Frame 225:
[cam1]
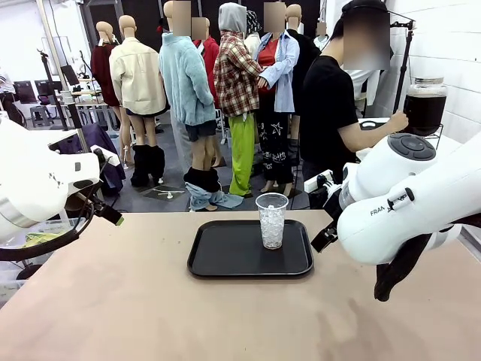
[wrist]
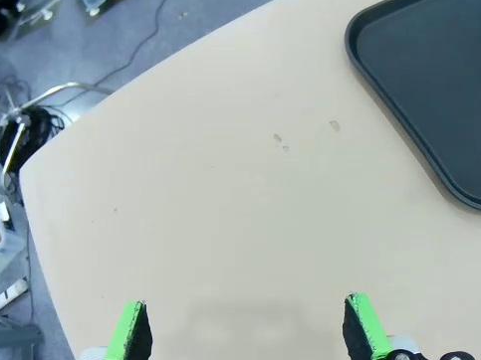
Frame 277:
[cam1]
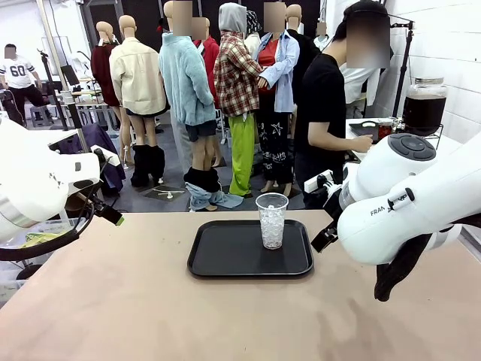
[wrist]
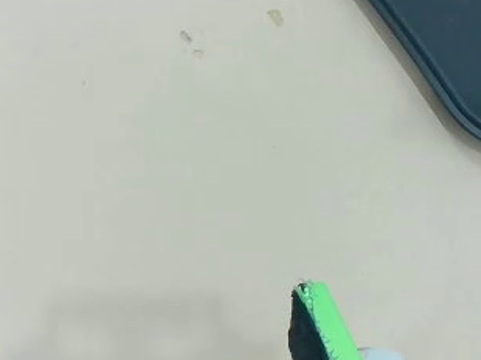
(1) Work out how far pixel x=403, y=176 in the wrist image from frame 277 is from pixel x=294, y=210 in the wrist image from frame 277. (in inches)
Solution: Pixel x=294, y=210 in the wrist image from frame 277 lies at a distance from pixel x=403, y=176 in the wrist image from frame 277 of about 2.7 in.
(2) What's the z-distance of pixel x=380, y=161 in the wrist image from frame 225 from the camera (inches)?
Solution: Measured from the camera, pixel x=380, y=161 in the wrist image from frame 225 is 12.6 in away.
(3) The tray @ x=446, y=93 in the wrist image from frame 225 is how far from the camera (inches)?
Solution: The camera is separated from the tray @ x=446, y=93 in the wrist image from frame 225 by 12.5 in.
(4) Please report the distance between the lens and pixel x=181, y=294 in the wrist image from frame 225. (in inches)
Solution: The camera's distance to pixel x=181, y=294 in the wrist image from frame 225 comes out to 13.0 in.
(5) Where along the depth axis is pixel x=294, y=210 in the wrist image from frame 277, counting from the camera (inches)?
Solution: In camera coordinates, pixel x=294, y=210 in the wrist image from frame 277 has a depth of 12.7 in.
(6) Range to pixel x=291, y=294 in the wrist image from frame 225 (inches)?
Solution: Pixel x=291, y=294 in the wrist image from frame 225 is at a depth of 12.0 in.
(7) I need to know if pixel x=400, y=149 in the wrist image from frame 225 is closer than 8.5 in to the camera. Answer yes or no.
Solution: no
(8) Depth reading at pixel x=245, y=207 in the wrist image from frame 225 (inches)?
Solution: The distance between the lens and pixel x=245, y=207 in the wrist image from frame 225 is 13.3 in.
